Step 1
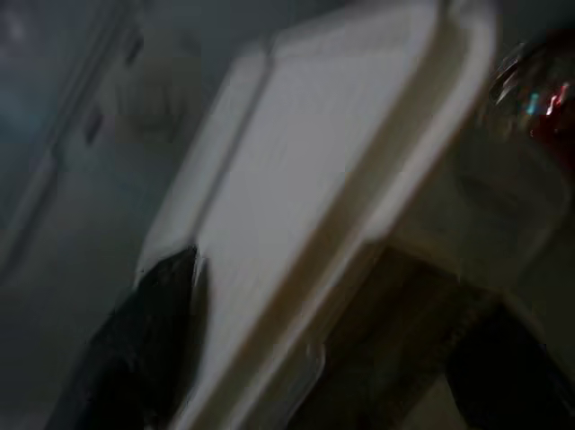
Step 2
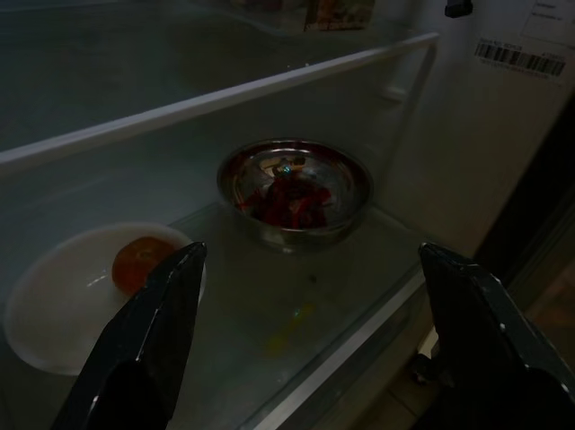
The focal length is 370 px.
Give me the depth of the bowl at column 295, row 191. 46.4 centimeters.
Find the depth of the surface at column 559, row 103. 32.6 centimeters.
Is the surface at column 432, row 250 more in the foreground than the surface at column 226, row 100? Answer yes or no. Yes.
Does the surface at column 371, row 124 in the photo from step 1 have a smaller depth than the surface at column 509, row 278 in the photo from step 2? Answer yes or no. Yes.
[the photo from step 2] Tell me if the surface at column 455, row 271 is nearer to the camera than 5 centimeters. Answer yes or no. No.
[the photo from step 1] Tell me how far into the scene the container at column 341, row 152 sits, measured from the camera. 7.4 centimeters.
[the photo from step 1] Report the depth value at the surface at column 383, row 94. 7.2 centimeters.
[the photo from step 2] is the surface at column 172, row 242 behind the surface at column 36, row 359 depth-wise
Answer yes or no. Yes.
